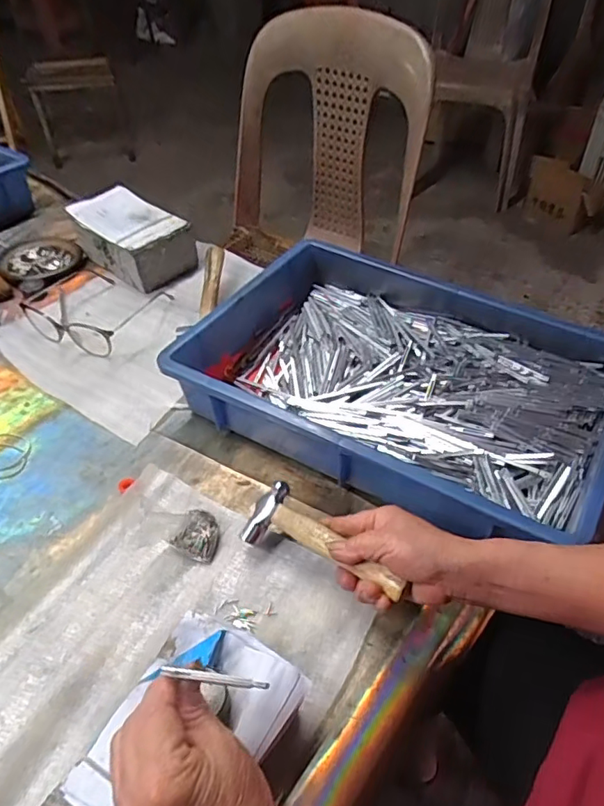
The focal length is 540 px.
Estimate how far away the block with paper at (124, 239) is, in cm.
75.8
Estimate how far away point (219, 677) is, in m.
0.292
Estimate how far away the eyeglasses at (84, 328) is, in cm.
69.7
